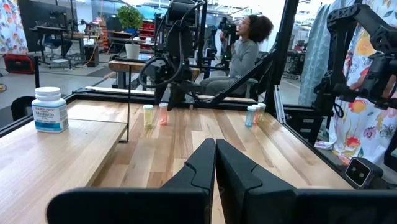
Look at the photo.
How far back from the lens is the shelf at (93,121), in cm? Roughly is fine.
~47 cm
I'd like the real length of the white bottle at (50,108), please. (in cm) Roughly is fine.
~9 cm
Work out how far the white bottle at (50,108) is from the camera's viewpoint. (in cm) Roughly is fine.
~38 cm
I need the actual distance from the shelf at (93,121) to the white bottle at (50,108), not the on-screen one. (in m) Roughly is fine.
~0.10 m
